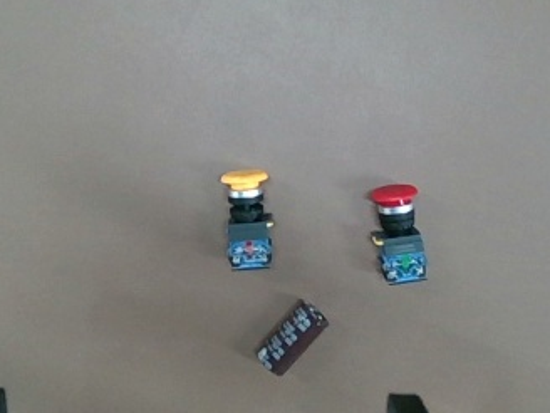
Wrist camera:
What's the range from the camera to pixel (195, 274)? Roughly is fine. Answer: 0.56 metres
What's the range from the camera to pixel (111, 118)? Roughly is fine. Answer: 0.54 metres
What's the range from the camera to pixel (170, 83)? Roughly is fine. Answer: 0.54 metres
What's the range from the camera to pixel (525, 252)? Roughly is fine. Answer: 0.56 metres
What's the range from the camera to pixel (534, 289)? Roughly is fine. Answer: 0.57 metres
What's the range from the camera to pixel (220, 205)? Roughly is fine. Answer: 0.55 metres
